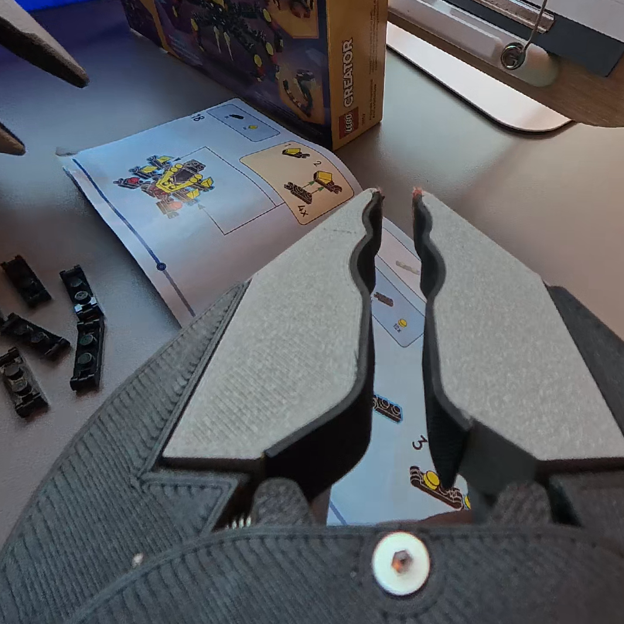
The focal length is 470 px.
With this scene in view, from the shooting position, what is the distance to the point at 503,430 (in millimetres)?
67

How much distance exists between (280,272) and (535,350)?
0.053m

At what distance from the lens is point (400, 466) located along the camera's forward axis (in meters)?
0.171

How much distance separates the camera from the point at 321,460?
0.243 feet

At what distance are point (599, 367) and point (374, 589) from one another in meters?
0.049

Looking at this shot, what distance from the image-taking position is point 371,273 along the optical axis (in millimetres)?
117

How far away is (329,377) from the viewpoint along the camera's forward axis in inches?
3.11

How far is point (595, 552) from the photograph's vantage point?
0.166 ft

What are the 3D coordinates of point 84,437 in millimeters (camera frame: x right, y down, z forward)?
(-30, 17, 77)

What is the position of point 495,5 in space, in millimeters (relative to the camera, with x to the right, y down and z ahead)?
(87, -145, 193)

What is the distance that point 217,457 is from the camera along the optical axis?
7.1 cm

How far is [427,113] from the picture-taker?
0.276m

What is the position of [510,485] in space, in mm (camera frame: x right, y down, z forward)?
(29, 24, 67)

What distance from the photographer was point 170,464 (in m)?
0.072
